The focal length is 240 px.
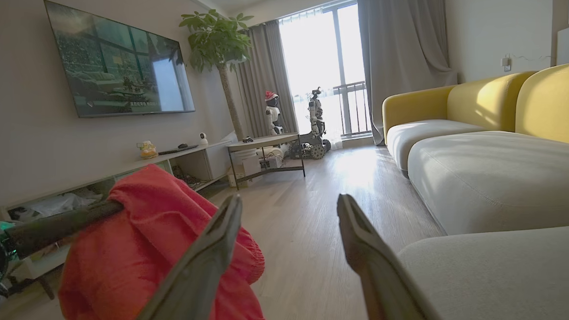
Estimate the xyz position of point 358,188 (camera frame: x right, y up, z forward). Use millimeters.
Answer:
(578, -228, 1885)

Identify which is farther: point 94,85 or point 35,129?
point 94,85

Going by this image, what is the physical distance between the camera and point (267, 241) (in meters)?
1.328

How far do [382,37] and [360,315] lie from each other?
3.683m

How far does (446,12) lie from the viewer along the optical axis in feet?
10.307

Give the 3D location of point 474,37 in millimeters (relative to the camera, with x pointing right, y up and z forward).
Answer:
(1960, 1270, 2429)

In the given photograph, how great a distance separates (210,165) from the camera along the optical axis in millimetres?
2349

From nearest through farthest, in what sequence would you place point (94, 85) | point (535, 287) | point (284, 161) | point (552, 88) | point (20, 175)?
point (535, 287), point (552, 88), point (20, 175), point (94, 85), point (284, 161)

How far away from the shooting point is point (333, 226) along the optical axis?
1.344 metres

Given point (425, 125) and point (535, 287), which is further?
point (425, 125)

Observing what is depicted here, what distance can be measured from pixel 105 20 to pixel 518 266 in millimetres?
2598

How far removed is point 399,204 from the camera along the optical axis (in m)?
1.469

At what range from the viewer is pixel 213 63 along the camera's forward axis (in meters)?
2.958

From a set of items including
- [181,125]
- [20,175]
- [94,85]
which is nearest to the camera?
[20,175]

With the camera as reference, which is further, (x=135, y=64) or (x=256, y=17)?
(x=256, y=17)

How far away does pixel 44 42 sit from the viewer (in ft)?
4.906

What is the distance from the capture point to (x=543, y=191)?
566mm

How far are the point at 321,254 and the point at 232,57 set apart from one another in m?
2.637

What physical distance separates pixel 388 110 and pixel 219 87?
220.3cm

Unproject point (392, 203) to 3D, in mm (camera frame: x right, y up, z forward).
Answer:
(679, -273, 1504)

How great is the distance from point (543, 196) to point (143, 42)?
2719mm

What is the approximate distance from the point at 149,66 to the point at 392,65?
3034mm

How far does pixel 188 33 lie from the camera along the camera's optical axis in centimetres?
287.9
